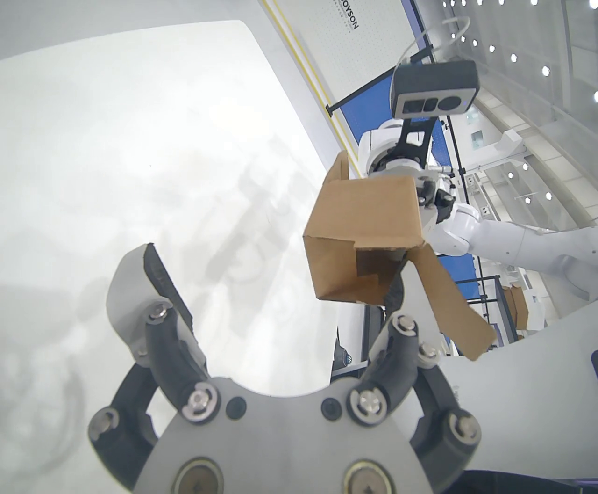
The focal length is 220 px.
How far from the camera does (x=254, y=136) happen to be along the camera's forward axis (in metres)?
0.40

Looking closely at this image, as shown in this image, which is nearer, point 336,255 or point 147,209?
point 336,255

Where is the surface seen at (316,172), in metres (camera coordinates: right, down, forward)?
(0.082, -0.210, 0.597)

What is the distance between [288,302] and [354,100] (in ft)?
9.96

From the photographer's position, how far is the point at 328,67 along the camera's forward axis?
2419mm

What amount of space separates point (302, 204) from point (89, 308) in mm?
409

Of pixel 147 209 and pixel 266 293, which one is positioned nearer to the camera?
pixel 147 209

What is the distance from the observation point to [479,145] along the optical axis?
4745 millimetres

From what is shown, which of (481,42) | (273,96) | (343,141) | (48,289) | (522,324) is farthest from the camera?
(481,42)

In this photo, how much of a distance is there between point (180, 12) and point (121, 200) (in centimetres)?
168.3

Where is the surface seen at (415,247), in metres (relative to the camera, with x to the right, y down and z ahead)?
(0.080, -0.002, 0.136)

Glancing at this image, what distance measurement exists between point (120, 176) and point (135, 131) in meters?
0.06

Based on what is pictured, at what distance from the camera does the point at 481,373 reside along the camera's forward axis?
0.39 meters

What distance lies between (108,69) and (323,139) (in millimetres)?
2546

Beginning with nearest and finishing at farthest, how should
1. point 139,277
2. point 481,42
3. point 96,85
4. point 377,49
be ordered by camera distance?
1. point 139,277
2. point 96,85
3. point 377,49
4. point 481,42

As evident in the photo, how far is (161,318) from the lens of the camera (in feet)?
0.25

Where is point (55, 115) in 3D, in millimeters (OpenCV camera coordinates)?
(-196, -115, 171)

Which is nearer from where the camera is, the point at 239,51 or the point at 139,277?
the point at 139,277

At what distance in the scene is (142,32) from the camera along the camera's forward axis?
252 millimetres

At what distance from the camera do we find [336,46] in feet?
7.37

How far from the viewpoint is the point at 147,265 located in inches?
3.67

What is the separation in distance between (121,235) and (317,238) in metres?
0.18

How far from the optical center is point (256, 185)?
0.38 m
